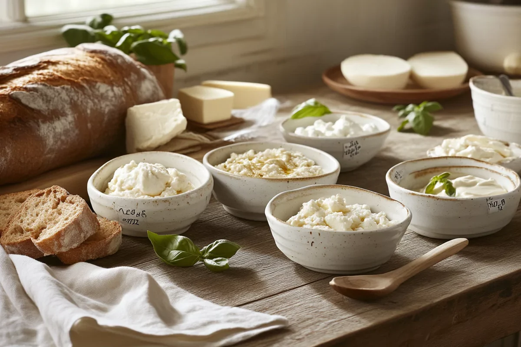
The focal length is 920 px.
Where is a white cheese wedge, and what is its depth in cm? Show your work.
Location: (243, 92)
Opposite edges: (201, 83), (271, 96)
Span in the image = sqrt((271 - 201)^2 + (96 - 83)^2) = 71 px
Actual span ≈ 10.2 cm
Distance from the camera = focal length * actual span / span in the image = 920 * 10.2 / 71 = 132.2 cm
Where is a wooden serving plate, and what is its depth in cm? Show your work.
Location: (392, 94)
Opposite edges: (322, 79), (467, 90)
Span in the image = sqrt((467 - 322)^2 + (90 - 79)^2) = 145 px
Actual span ≈ 21.3 cm
Distance from the camera = focal length * actual span / span in the image = 920 * 21.3 / 145 = 135.1 cm
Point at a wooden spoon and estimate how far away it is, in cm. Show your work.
Location: (394, 276)
Opposite edges: (341, 293), (468, 243)
Span in the image = sqrt((468 - 341)^2 + (293 - 243)^2) = 136 px
Actual span ≈ 12.2 cm
Distance from the camera = focal length * actual span / span in the image = 920 * 12.2 / 136 = 82.5 cm
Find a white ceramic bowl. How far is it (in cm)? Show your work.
Location: (336, 242)
Opposite edges: (269, 226), (403, 235)
Span in the image = sqrt((403 - 269)^2 + (235 - 226)^2) = 134 px
Actual span ≈ 12.2 cm
Distance from the camera = focal length * actual span / span in the image = 920 * 12.2 / 134 = 83.8 cm
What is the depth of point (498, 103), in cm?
111.7
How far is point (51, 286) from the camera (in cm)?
79.9
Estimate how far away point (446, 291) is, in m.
0.828
